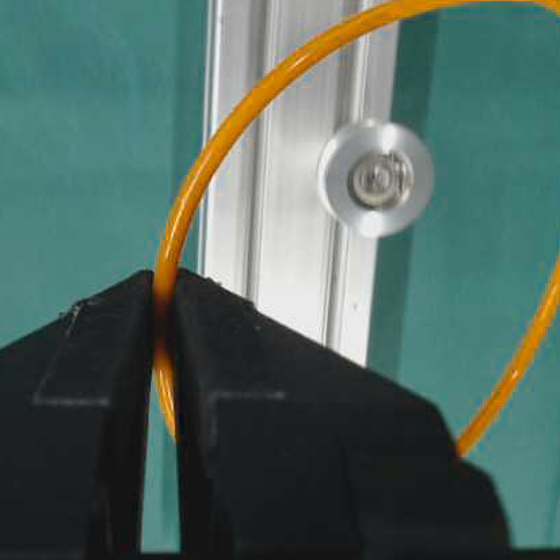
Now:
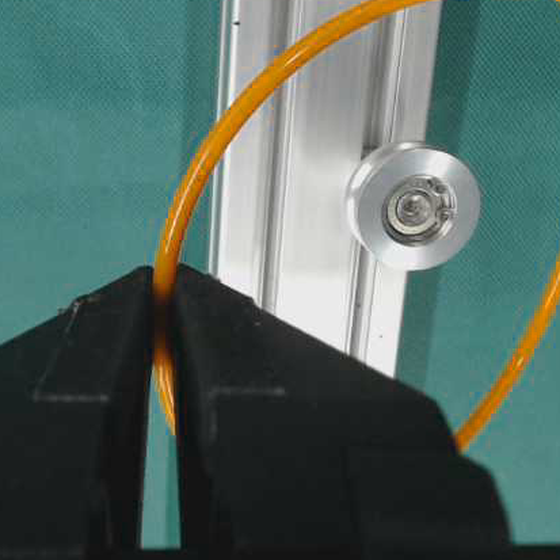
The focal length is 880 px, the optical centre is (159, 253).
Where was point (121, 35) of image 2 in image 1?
[119, 35]
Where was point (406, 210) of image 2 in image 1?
[369, 182]
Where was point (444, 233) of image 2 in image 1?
[402, 201]
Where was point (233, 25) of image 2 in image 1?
[218, 24]
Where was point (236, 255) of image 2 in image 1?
[222, 233]
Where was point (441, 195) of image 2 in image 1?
[400, 167]
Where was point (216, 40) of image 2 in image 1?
[204, 38]
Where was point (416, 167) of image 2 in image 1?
[378, 143]
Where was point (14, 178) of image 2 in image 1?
[23, 164]
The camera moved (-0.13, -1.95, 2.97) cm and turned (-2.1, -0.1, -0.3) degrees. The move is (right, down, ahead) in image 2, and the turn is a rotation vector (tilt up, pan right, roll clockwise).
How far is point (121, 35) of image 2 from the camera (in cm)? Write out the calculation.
Same point in image 1: (119, 35)
Lens distortion: small
With the camera's turn undone = (119, 35) rotated by (2.1, 0.1, 0.3) degrees = (121, 0)
Disparity in y = 0 - 35 = -35 px
Pixels from centre = 0 - 253 = -253 px
Depth = (focal length * move down - pixels from centre * move ahead) / disparity = (880 * (-1.95) - (-253) * 2.97) / (-35) = (-1716 - (-751.41)) / (-35) = -964.59 / (-35) = 27.6 cm
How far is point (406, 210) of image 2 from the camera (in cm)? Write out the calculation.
Same point in image 1: (369, 182)
Lens distortion: small
With the camera's turn undone = (369, 182) rotated by (2.1, 0.1, 0.3) degrees = (372, 150)
Disparity in y = 150 - 210 = -60 px
Pixels from centre = 150 - 253 = -103 px
Depth = (focal length * move down - pixels from centre * move ahead) / disparity = (880 * (-1.95) - (-103) * 2.97) / (-60) = (-1716 - (-305.91)) / (-60) = -1410.09 / (-60) = 23.5 cm
